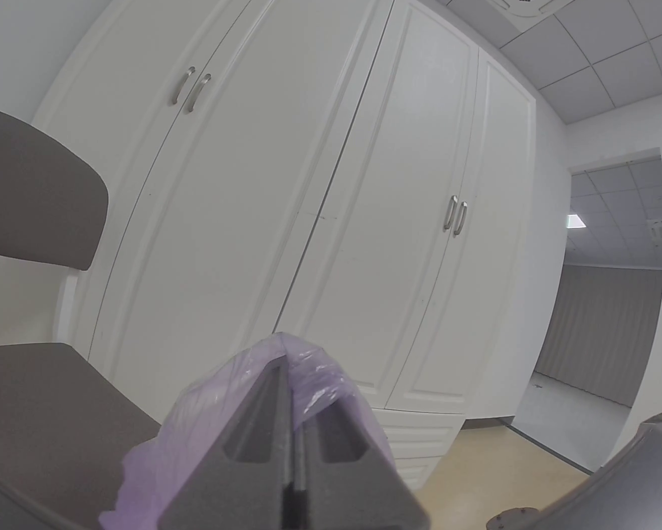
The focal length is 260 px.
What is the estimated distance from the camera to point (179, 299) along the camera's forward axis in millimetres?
518

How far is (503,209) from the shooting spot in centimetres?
83.0

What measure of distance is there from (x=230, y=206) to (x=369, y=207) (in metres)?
0.339

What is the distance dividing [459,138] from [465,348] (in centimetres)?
67.3

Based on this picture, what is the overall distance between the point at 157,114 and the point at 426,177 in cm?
72.0

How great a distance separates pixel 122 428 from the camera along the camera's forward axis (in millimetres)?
279

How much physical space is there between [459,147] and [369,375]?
72.9 centimetres

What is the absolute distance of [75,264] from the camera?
0.351 metres

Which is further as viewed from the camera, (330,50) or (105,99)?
(330,50)

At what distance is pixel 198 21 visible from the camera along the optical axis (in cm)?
43.8

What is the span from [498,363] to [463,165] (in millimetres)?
1676

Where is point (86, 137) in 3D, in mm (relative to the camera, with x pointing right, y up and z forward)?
(-563, 282, 391)

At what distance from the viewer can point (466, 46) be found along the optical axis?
73.2cm

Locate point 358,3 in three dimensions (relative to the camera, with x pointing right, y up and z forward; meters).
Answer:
(0.123, 0.811, 0.579)

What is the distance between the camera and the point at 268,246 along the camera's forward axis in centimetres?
57.2

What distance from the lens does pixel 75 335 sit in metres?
0.435

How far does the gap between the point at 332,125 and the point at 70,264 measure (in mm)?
656

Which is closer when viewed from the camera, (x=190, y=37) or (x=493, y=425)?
(x=190, y=37)

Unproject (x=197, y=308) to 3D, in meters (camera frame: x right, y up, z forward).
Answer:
(-0.293, -0.103, 0.533)

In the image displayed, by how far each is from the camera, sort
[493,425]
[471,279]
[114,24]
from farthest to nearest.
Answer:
[493,425]
[471,279]
[114,24]

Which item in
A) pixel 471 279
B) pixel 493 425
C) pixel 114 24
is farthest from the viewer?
pixel 493 425

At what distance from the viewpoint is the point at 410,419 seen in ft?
2.538

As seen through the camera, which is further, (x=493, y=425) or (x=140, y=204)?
(x=493, y=425)
